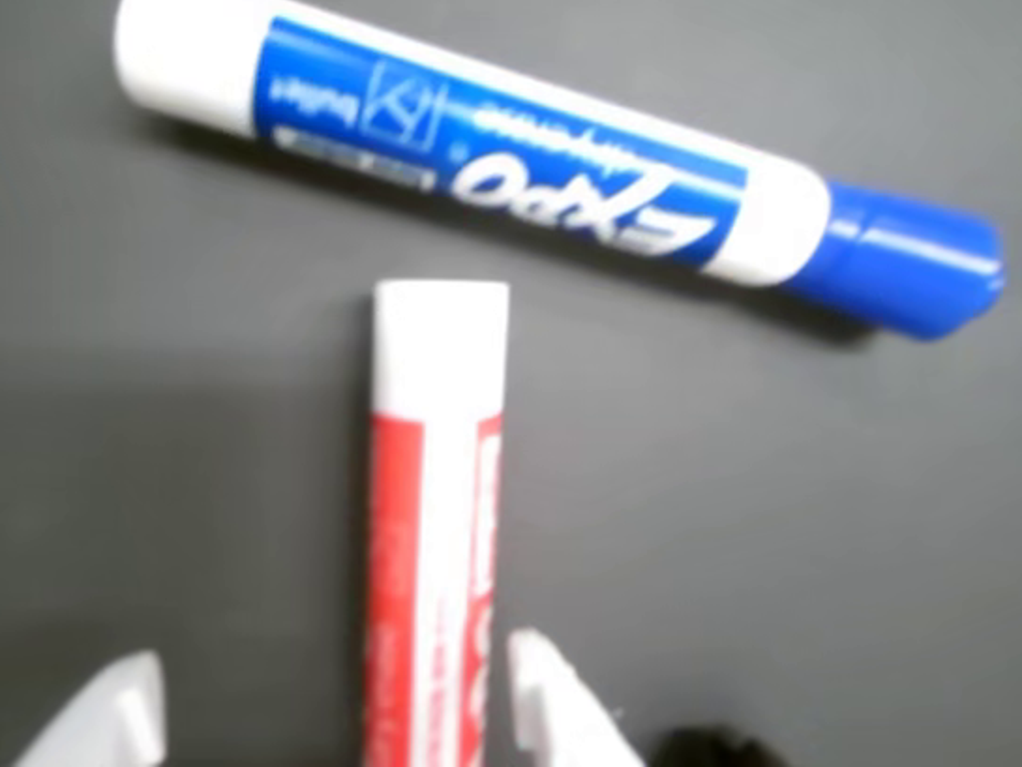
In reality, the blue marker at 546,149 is 0.019 metres wide.
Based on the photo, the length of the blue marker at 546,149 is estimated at 0.123 metres.
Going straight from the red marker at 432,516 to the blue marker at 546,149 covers 0.050 metres.
